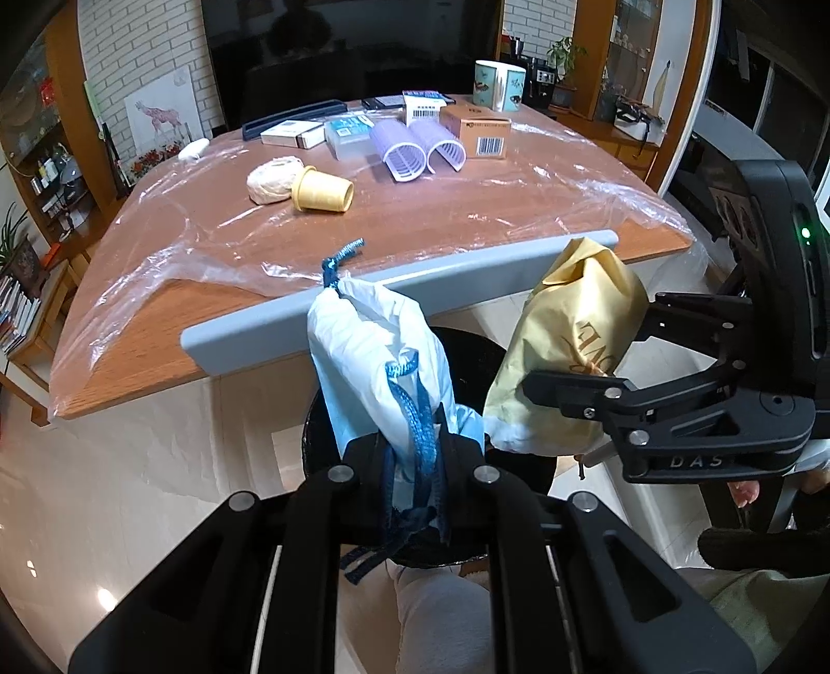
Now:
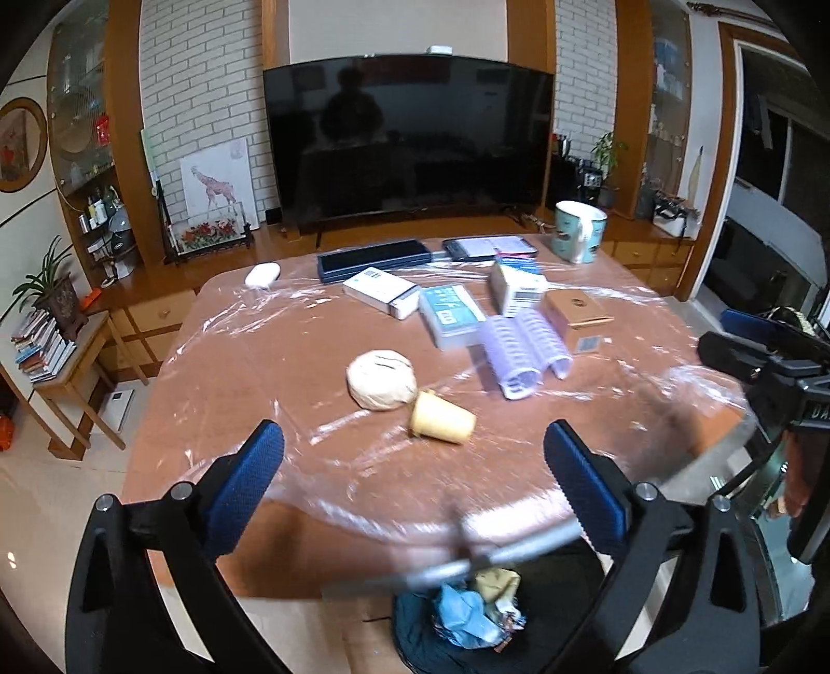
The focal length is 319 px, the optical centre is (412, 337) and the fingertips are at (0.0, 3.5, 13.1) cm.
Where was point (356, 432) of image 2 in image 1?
[249, 221]
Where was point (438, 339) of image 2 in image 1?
[337, 151]
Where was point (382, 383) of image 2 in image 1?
[273, 177]
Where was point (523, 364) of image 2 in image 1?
[403, 141]
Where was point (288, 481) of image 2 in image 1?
[182, 260]
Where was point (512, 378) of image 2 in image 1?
[392, 153]
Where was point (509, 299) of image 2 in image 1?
[409, 119]
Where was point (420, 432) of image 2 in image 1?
[302, 205]
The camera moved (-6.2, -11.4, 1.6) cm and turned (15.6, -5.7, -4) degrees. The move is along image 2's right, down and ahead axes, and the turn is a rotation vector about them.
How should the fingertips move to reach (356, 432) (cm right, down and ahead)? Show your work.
Same point in image 1: (249, 221)
Lens distortion: too large to triangulate
Depth by eye ≈ 24.4 cm
Right of the camera ≈ -4.5 cm
Down from the camera ≈ 7.5 cm
Offset = (right, down, depth) − fingertips = (-4.5, 7.5, 24.4) − (0.0, 3.5, 13.1) = (-4.5, 4.0, 11.3) cm
Between the fingers? no
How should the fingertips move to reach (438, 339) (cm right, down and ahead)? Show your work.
Same point in image 1: (337, 151)
Lens distortion: too large to triangulate
Depth by eye ≈ 30.9 cm
Right of the camera = (x − centre x) × depth / focal length = (438 − 412) × 30.9 / 319 = 2.5 cm
Down from the camera = (y − centre y) × depth / focal length = (339 − 337) × 30.9 / 319 = 0.2 cm
Offset = (right, down, depth) − fingertips = (2.5, 0.2, 30.9) − (0.0, 3.5, 13.1) = (2.5, -3.3, 17.8) cm
Between the fingers? no
